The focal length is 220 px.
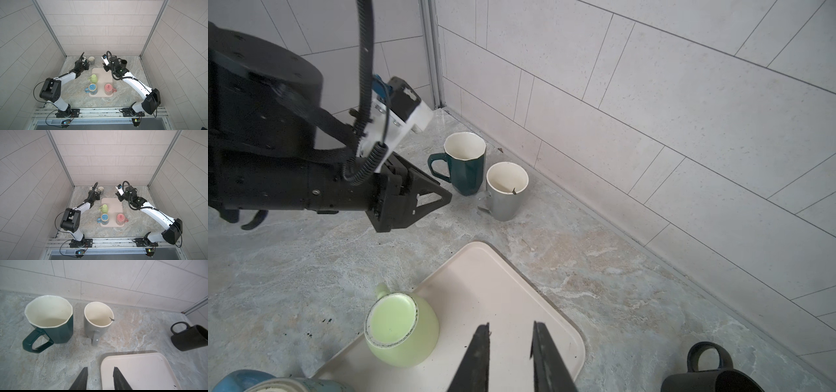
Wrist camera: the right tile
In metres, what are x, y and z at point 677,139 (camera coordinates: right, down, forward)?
(0.286, -0.115, 0.377)

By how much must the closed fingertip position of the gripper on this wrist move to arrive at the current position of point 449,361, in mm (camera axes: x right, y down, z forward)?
(-88, 158, 232)

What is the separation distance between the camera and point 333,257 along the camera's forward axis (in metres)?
0.394

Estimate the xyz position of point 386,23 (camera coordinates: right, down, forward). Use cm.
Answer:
(-30.1, -43.0, 53.7)

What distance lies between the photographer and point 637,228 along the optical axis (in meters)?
0.511

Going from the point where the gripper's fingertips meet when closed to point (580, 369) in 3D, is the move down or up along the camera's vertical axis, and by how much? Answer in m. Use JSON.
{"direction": "down", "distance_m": 0.178}

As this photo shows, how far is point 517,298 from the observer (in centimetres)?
39.1

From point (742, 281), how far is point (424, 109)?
0.611 meters

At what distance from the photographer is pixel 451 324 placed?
355 mm

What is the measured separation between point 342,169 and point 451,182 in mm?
291

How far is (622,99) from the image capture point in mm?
400

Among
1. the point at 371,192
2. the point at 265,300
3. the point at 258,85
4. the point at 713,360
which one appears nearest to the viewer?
the point at 258,85

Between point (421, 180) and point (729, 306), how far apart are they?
2.067 ft

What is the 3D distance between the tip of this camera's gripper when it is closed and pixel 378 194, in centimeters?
21.2

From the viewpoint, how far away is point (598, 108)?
436 millimetres

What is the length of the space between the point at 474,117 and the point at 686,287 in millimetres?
686

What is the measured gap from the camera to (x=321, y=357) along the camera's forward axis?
12.25 inches

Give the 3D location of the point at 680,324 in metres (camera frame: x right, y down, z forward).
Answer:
(0.315, 0.196, 0.407)

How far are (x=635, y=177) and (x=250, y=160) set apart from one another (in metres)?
0.541

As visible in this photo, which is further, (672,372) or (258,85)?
(672,372)

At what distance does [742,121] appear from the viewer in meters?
0.314

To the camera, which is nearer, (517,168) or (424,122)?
(424,122)

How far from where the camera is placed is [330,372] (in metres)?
0.301

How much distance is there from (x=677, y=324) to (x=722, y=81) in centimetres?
37.9

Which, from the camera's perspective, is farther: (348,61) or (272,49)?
(348,61)

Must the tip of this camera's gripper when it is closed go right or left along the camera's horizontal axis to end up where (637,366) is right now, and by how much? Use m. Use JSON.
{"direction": "right", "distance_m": 0.208}

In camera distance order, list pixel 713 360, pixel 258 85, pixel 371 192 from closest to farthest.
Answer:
pixel 258 85, pixel 371 192, pixel 713 360
